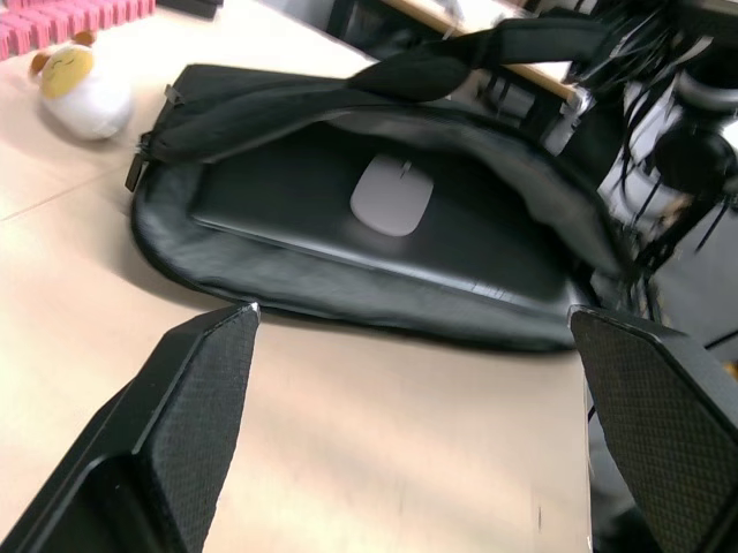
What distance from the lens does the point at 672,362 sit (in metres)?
0.070

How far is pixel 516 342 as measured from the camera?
312 millimetres

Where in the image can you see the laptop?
(461,249)

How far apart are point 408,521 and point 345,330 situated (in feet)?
0.368

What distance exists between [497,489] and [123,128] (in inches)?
14.66

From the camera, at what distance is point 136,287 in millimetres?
250

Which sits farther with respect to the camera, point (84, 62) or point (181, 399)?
point (84, 62)

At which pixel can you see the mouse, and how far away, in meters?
(392, 197), 0.342 meters

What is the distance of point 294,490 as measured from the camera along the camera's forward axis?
0.199m

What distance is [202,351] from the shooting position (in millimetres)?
72

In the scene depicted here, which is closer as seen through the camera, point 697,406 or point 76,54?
point 697,406

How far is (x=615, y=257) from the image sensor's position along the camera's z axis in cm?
33.4

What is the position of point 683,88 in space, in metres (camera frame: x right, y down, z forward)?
(0.247, -0.151, 0.355)

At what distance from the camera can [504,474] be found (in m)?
0.239

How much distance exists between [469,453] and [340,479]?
7.4cm

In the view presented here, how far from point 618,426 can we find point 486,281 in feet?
0.819

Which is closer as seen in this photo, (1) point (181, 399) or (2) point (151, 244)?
(1) point (181, 399)

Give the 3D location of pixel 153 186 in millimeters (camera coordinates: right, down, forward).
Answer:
(-134, -58, 281)

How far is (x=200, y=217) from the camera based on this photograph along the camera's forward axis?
281 mm
